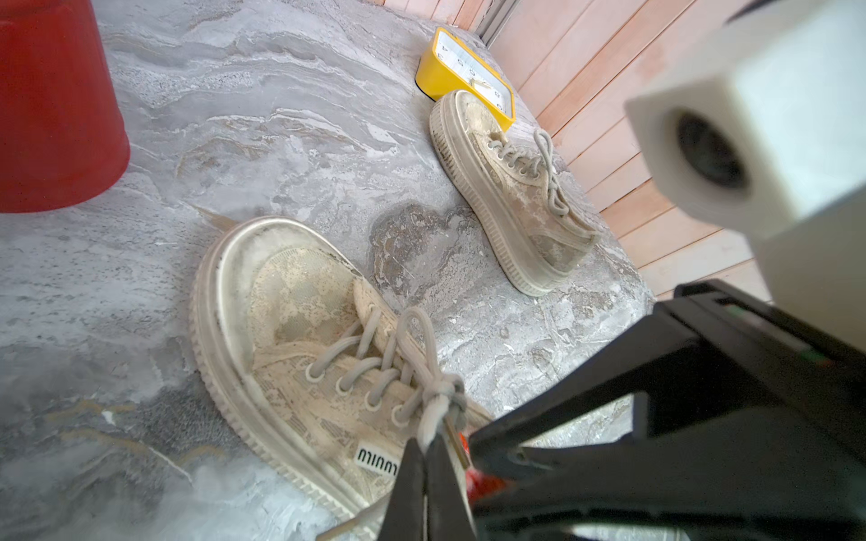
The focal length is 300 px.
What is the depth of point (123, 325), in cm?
15.3
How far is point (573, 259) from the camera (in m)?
0.305
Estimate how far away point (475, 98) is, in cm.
35.5
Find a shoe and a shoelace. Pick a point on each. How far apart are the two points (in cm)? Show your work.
Shoe: pixel (503, 177), depth ≈ 31.3 cm
Shoelace: pixel (530, 158), depth ≈ 32.0 cm
Difference across the image ≈ 3.7 cm
Depth difference = 32.0 - 31.3 = 0.7 cm
Straight-line distance = sqrt(difference across the image^2 + depth difference^2) = sqrt(3.7^2 + 0.7^2) = 3.8 cm
